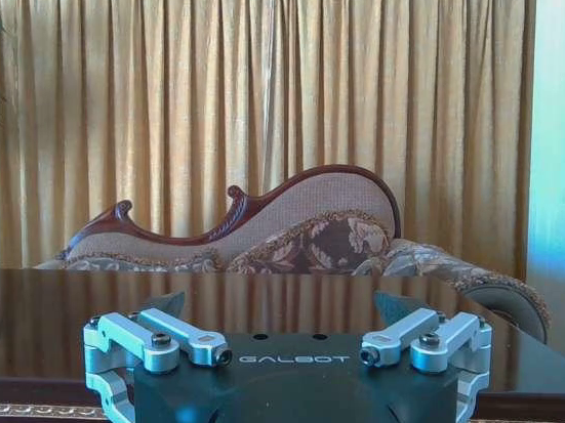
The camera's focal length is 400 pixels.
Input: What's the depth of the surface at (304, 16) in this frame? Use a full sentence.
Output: The surface at (304, 16) sits 2.4 m from the camera.
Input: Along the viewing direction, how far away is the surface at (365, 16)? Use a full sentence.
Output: The z-distance from the camera to the surface at (365, 16) is 2.5 m.
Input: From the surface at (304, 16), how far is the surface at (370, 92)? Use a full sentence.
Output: The estimated distance from the surface at (370, 92) to the surface at (304, 16) is 0.6 m.
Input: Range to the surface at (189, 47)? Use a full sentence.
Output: In this image, the depth of the surface at (189, 47) is roughly 2.4 m.
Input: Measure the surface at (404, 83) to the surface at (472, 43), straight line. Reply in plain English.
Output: Straight-line distance, the surface at (404, 83) to the surface at (472, 43): 0.5 m.
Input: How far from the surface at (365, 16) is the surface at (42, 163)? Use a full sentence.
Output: The vector from the surface at (42, 163) to the surface at (365, 16) has a length of 2.2 m.
